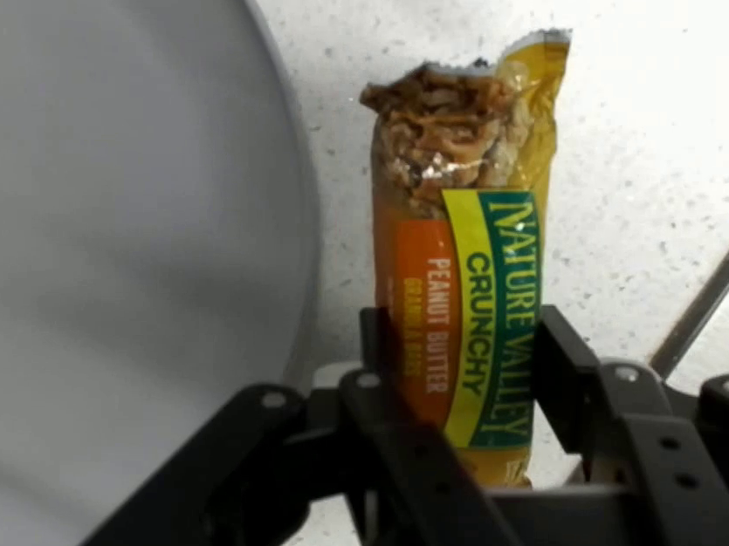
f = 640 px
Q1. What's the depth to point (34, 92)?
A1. 190 mm.

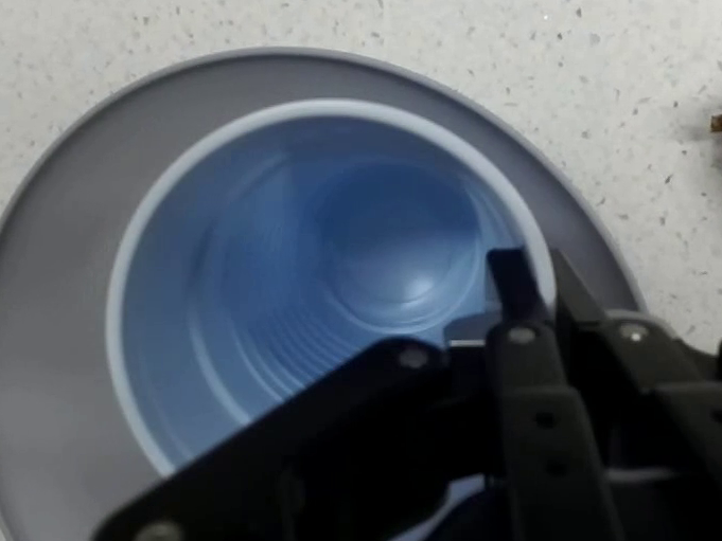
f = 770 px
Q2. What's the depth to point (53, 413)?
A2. 324 mm.

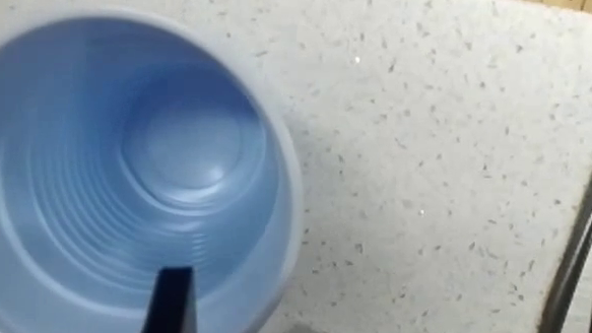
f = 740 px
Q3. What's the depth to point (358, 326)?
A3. 299 mm.

